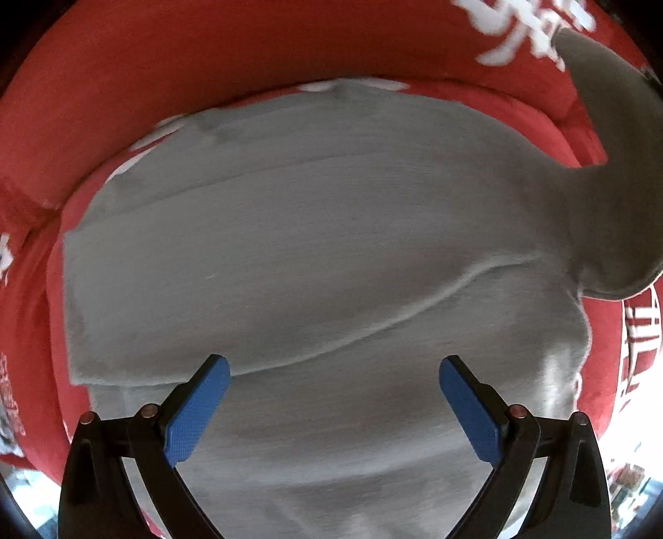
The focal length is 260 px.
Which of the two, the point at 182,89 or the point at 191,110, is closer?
the point at 182,89

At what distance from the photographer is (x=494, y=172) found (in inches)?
7.04

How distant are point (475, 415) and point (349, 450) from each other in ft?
0.337

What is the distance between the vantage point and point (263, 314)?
0.503ft

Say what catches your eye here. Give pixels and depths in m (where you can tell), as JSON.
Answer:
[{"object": "grey garment", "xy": [315, 257], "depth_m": 0.159}, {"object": "red printed cloth", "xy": [207, 62]}]

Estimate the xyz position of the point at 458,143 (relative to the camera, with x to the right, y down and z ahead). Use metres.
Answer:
(0.110, -0.123, 0.181)

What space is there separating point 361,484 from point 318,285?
0.478 ft

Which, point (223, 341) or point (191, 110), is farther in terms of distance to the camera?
point (191, 110)

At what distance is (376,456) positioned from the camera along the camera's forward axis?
0.141 metres

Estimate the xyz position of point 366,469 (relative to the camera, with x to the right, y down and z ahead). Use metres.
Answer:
(0.023, 0.128, 0.140)

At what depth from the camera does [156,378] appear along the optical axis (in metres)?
0.143

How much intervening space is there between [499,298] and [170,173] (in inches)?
11.14

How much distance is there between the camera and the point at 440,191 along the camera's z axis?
6.72 inches

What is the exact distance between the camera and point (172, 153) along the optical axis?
0.176 meters

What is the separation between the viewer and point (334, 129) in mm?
177

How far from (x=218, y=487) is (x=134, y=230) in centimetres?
21.6

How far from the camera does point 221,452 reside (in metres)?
0.135
